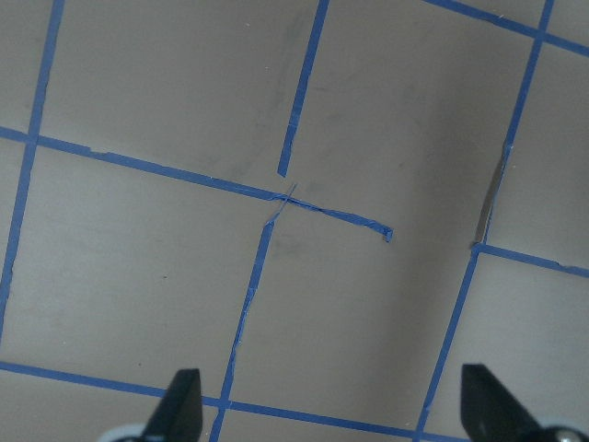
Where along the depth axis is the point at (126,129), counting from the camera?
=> Around 425 mm
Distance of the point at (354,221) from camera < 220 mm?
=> Nope
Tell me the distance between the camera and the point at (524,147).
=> Around 478 mm
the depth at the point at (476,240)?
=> Around 487 mm
